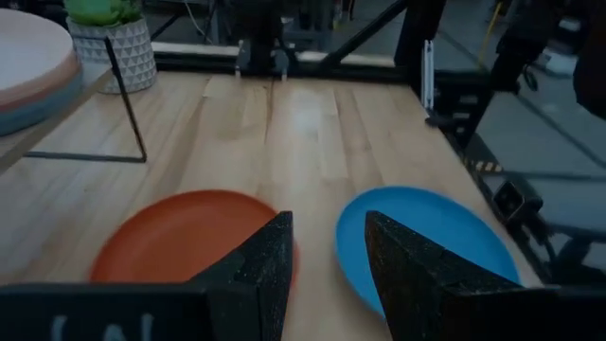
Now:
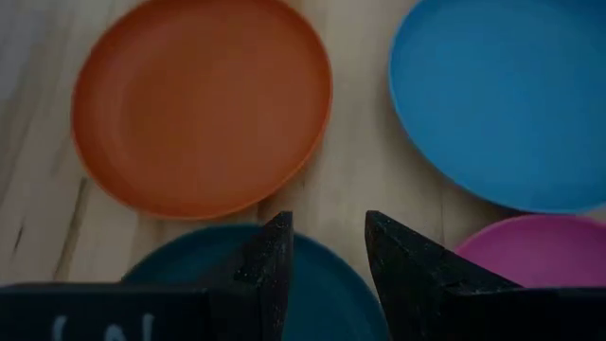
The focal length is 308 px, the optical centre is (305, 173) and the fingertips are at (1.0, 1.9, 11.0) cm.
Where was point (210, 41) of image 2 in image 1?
[211, 222]
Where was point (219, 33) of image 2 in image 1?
[217, 218]
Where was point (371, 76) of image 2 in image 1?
[323, 248]
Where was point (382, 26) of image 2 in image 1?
[328, 213]
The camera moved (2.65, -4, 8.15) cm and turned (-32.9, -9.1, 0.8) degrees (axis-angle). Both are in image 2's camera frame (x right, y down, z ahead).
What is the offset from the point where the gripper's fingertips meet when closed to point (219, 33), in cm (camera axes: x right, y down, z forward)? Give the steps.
Same point in image 1: (217, 218)
Lens distortion: small
Without the rotation = (217, 218) rotated by (32.9, 9.1, -0.8) degrees = (263, 34)
Parallax in x = 263 - 219 = 44 px
Pixels from centre = 263 - 305 = -42 px
Depth = (focal length * move right - pixels from centre * move ahead) / parallax = (308 * 2.65 - (-42) * 8.15) / 44 = (816.2 - (-342.3)) / 44 = 1158.5 / 44 = 26.3 cm
Right of the camera = (x - centre x) * depth / focal length = (219 - 305) * 26.3 / 308 = -7.3 cm
Down from the camera = (y - centre y) * depth / focal length = (33 - 173) * 26.3 / 308 = -12.0 cm
From the fingertips = (right, down, depth) - fingertips = (-7.3, -12.0, 26.3) - (1.0, 1.9, 11.0) = (-8.3, -13.9, 15.3) cm
Between the fingers? no
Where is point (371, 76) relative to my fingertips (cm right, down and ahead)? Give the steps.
Same point in image 1: (323, 248)
Lens distortion: small, but the point shifts too little to triangulate reliably
Estimated depth ~ 26.3 cm
Right of the camera = (x - centre x) * depth / focal length = (371 - 305) * 26.3 / 308 = 5.6 cm
Down from the camera = (y - centre y) * depth / focal length = (76 - 173) * 26.3 / 308 = -8.3 cm
From the fingertips = (right, down, depth) - fingertips = (5.6, -8.3, 26.3) - (1.0, 1.9, 11.0) = (4.6, -10.2, 15.3) cm
Between the fingers? no
